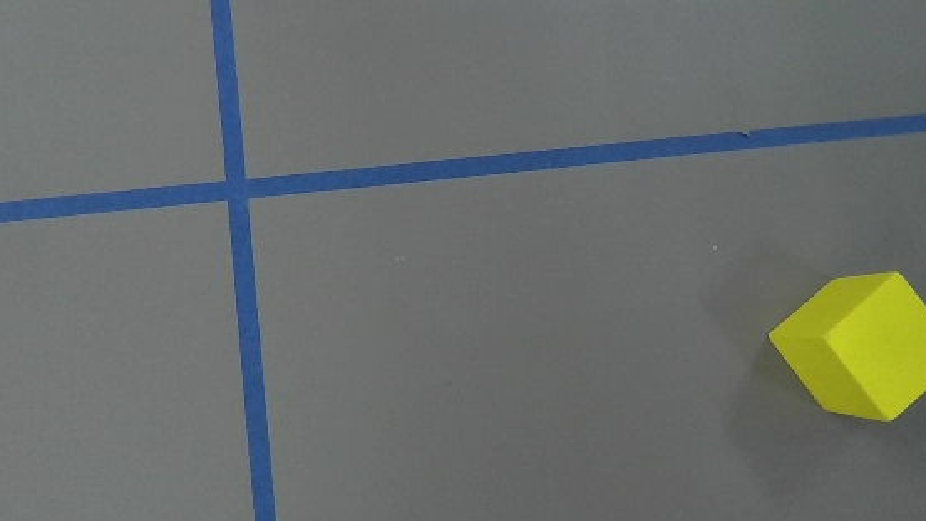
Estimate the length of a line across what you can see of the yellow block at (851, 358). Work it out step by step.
Actual size ≈ 6.8 cm
Edge pixels: (811, 392), (922, 300)
Apparent size = √((922 − 811)² + (392 − 300)²) = 144 px
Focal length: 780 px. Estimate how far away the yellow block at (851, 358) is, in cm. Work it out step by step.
Depth = focal length × actual size ÷ apparent size = 780 × 6.8 ÷ 144 = 36.8 cm
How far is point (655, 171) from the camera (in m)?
0.408
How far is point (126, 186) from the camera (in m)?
0.385
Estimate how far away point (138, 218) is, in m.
0.384
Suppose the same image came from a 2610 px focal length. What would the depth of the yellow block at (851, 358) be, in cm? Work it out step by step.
Depth = focal length × actual size ÷ apparent size = 2610 × 6.8 ÷ 144 = 123.2 cm
